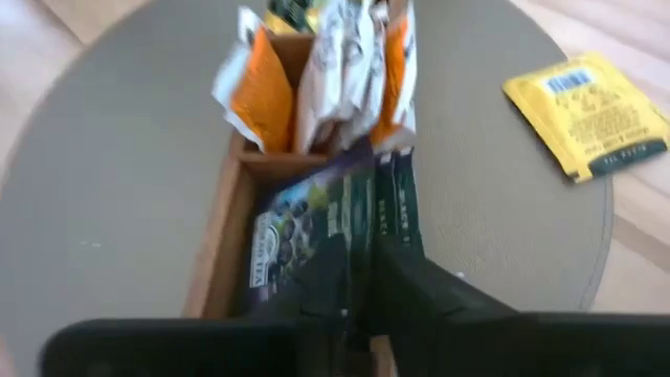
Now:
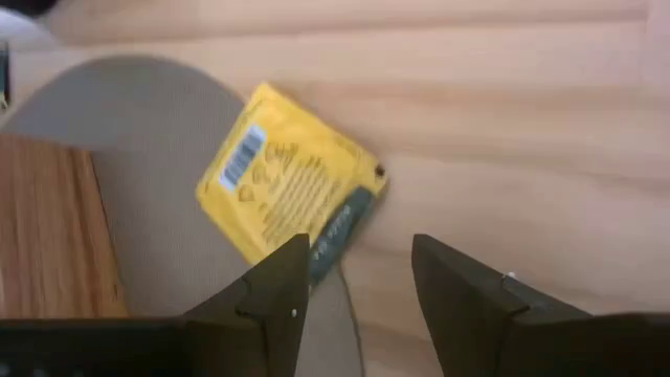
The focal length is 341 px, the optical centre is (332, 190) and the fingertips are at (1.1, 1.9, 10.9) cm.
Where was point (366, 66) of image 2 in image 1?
out of view
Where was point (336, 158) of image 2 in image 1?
[649, 116]
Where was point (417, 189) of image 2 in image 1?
out of view
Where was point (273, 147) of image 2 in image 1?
[599, 88]
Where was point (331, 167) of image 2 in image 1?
[644, 119]
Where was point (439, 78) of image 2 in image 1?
out of view
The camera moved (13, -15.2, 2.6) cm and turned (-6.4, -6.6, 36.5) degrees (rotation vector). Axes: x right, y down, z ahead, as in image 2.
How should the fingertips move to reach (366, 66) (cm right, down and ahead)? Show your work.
Same point in image 1: out of view, so can't triangulate
Depth by eye ≈ 14.0 cm
Right of the camera = (x - centre x) · depth / focal length = (366 - 332) · 14.0 / 341 = 1.4 cm
Down from the camera = (y - centre y) · depth / focal length = (66 - 190) · 14.0 / 341 = -5.1 cm
From the fingertips = (right, down, depth) - fingertips = (1.4, -5.1, 14.0) - (1.1, 1.9, 10.9) = (0.3, -7.0, 3.1) cm
Is that point where the fingertips would close? no
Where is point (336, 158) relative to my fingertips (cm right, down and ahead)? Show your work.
Same point in image 1: (649, 116)
Lens distortion: small
With the camera's turn undone = (649, 116) rotated by (6.4, 6.6, -36.5) degrees = (610, -157)
Parallax in y = -157 - 158 = -315 px
Pixels from centre = -157 - 190 = -347 px
Depth = (focal length · move down - pixels from centre · move ahead) / parallax = (341 · (-15.2) - (-347) · 2.6) / (-315) = (-5183.2 - (-902.2)) / (-315) = -4281 / (-315) = 13.6 cm
Right of the camera = (x - centre x) · depth / focal length = (336 - 332) · 13.6 / 341 = 0.2 cm
Down from the camera = (y - centre y) · depth / focal length = (158 - 190) · 13.6 / 341 = -1.3 cm
From the fingertips = (right, down, depth) - fingertips = (0.2, -1.3, 13.6) - (1.1, 1.9, 10.9) = (-0.9, -3.2, 2.7) cm
Is that point where the fingertips would close? no
